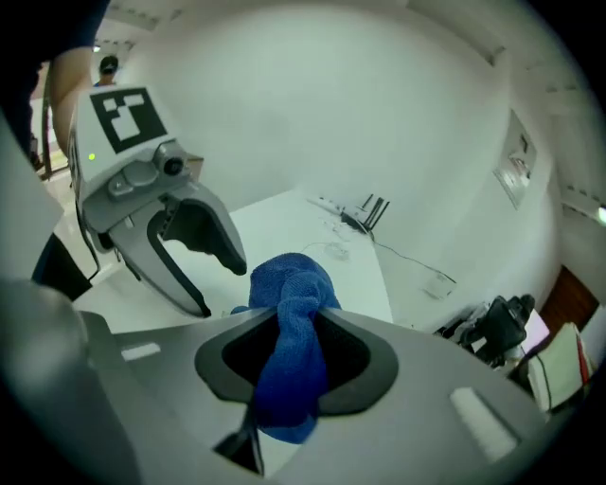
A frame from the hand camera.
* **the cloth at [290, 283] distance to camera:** 102 mm
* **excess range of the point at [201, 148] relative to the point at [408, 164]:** 307 mm
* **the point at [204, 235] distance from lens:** 143 mm
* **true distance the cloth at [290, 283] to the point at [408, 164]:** 1076 mm
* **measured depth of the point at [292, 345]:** 68 mm
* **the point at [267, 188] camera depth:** 1067 mm
